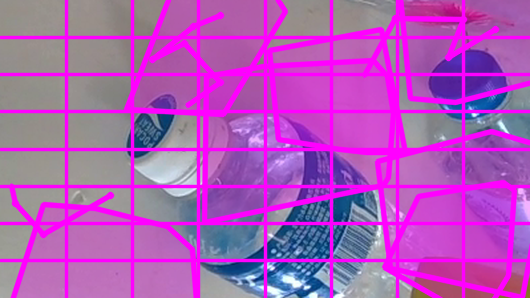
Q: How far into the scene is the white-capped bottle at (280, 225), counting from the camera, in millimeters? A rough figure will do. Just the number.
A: 167
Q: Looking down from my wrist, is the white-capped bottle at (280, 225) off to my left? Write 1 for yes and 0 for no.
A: 0
